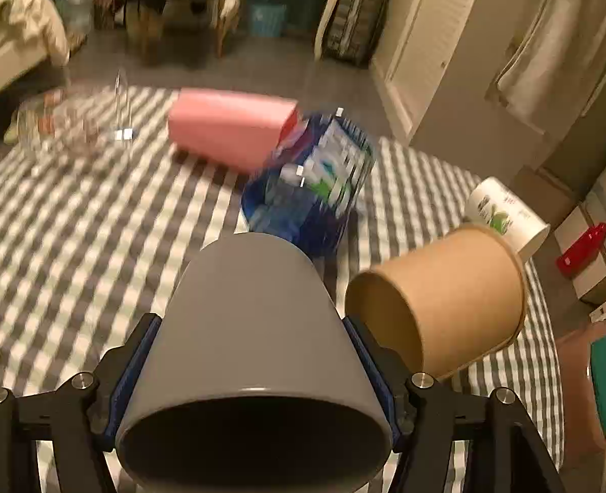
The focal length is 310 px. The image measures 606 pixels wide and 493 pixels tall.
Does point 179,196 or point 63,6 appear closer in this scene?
point 179,196

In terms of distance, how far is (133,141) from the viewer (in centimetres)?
23.8

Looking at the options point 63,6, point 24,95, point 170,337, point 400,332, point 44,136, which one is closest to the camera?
point 170,337

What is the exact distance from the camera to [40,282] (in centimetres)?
14.3

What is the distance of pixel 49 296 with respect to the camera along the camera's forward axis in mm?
141

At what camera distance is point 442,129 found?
44.09 inches

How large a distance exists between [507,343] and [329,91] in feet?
5.622

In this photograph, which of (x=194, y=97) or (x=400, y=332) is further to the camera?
(x=194, y=97)

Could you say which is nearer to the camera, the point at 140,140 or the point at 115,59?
the point at 140,140

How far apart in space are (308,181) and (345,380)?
0.371 feet

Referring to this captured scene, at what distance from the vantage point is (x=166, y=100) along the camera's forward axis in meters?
0.288

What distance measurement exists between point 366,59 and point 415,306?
235.6 centimetres

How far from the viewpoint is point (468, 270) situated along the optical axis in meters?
0.144

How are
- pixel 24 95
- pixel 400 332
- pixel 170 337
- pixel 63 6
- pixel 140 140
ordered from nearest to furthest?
1. pixel 170 337
2. pixel 400 332
3. pixel 140 140
4. pixel 24 95
5. pixel 63 6

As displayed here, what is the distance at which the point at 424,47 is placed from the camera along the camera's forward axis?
1.220 m

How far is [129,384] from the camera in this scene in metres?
0.067

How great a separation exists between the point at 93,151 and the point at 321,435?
267 mm

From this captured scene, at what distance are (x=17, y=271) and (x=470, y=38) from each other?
1276 millimetres

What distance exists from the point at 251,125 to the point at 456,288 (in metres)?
0.165

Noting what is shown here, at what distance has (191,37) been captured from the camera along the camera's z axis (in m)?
1.712

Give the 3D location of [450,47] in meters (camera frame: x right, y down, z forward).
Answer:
(0.573, -0.702, 0.877)

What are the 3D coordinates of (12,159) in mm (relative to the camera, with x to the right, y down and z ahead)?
(-262, -81, 184)

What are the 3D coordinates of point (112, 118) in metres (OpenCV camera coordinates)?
(-0.141, -0.099, 0.190)
